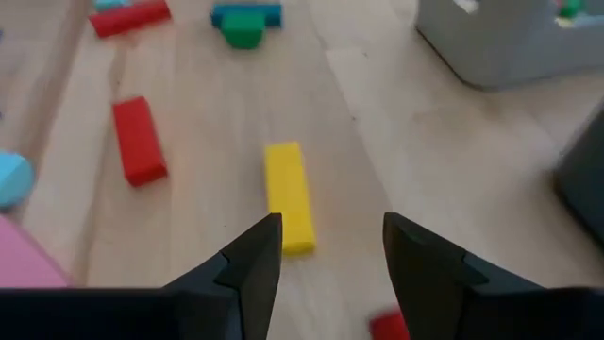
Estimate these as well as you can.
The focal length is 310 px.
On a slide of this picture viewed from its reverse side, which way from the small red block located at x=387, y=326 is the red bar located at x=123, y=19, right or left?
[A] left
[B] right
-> B
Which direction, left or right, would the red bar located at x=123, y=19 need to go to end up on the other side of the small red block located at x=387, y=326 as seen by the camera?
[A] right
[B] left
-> A
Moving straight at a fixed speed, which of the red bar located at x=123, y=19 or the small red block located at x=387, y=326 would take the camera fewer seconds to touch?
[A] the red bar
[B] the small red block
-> B
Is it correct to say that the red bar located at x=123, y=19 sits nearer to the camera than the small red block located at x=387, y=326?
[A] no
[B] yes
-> A
